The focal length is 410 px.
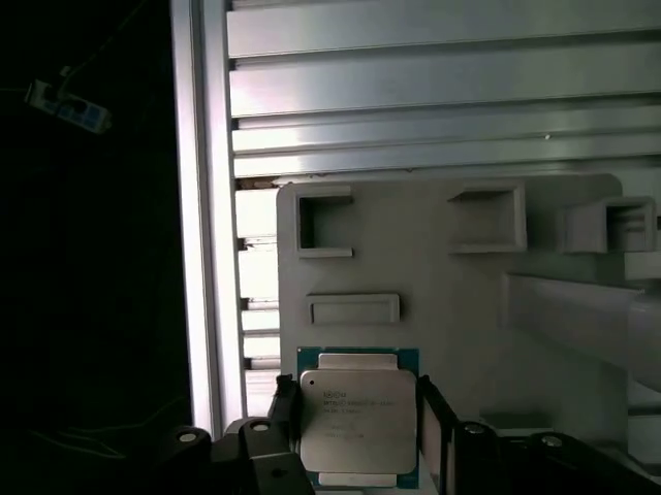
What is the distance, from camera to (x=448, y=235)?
25.8cm

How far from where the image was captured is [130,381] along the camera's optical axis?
3.661 feet

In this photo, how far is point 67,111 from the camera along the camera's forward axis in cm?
110.6

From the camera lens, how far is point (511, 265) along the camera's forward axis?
25.6cm

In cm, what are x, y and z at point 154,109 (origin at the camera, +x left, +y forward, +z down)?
(47.1, 109.9, -39.4)

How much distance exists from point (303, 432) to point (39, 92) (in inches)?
52.78

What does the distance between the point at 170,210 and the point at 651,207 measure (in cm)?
107.1

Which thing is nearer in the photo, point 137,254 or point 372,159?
point 372,159

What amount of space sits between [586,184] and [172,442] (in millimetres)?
269

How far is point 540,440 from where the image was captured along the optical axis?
107 millimetres

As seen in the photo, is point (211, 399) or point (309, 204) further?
point (211, 399)

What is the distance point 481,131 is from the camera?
263 mm

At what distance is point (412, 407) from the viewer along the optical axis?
0.147 metres

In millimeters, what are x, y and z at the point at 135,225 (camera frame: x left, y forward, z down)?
(521, 1103, -81)

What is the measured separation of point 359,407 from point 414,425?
0.020 metres

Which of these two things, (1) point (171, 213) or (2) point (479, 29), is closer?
(2) point (479, 29)

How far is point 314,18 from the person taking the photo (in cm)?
26.7

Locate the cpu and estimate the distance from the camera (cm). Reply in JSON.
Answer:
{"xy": [356, 414], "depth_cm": 14.8}
